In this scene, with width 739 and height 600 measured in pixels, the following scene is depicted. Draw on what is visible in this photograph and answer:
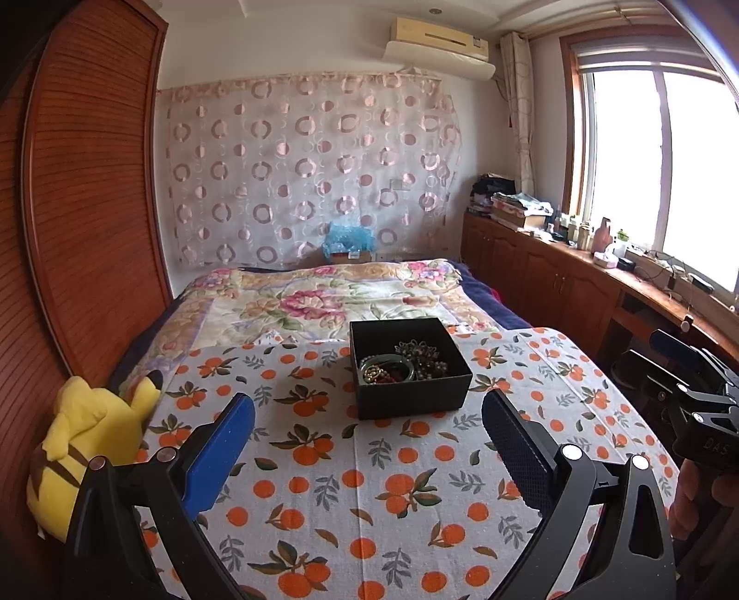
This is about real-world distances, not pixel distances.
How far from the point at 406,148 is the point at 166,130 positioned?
1.871 m

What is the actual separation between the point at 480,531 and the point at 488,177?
230.0 cm

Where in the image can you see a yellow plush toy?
(87, 443)

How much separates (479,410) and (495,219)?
6.333 feet

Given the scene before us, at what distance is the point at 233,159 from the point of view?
1.659 metres

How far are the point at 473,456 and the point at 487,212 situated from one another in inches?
84.47

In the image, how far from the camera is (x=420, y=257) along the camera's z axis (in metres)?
2.309

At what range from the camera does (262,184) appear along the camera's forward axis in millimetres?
1800

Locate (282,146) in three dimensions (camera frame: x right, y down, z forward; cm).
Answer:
(-61.8, -119.3, 170.5)

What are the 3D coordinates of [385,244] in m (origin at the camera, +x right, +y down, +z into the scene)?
(0.132, -0.551, 2.218)

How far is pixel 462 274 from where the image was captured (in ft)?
4.899

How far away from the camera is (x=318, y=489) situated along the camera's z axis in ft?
0.753

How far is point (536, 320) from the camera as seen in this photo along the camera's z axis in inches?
61.14

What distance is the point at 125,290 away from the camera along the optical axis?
2.488 feet

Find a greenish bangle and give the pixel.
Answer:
(385,366)

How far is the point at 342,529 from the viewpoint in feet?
0.635

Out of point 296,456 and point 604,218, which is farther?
point 604,218

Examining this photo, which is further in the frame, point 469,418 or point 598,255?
point 598,255

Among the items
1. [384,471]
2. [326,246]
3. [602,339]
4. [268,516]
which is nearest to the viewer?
[268,516]
